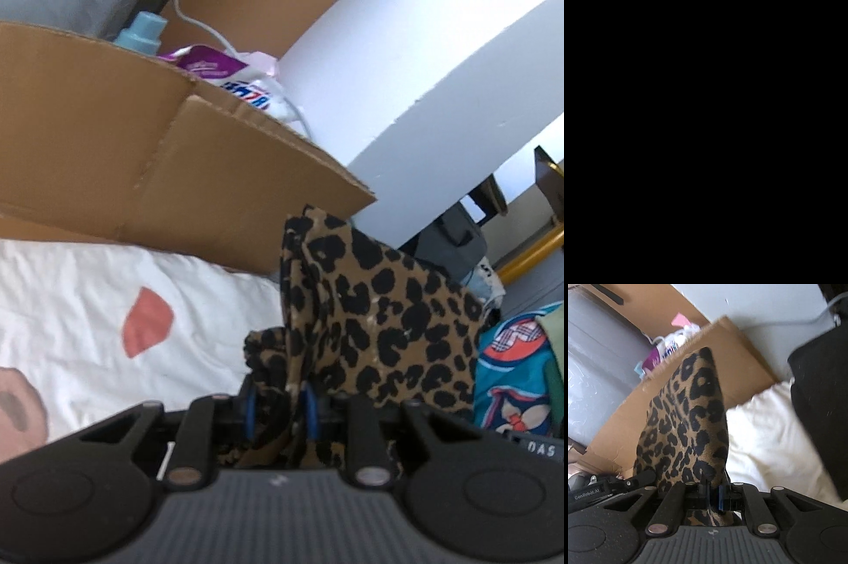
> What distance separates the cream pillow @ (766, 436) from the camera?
33.7 cm
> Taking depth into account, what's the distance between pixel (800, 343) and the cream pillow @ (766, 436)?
21.6 cm
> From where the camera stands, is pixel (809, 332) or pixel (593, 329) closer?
Pixel (809, 332)
